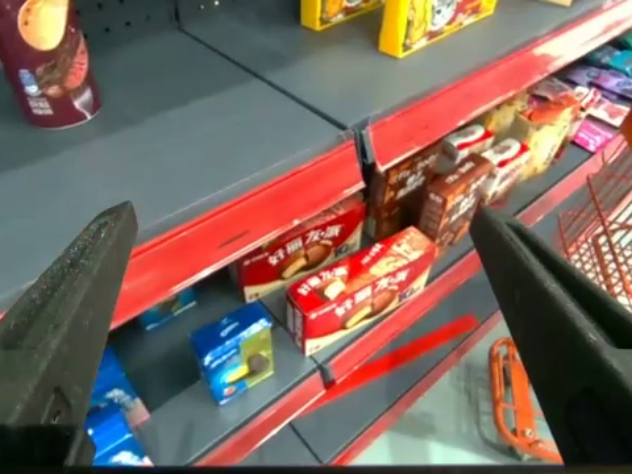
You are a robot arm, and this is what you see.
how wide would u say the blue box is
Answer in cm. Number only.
9.8
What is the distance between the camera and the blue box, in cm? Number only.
53.1
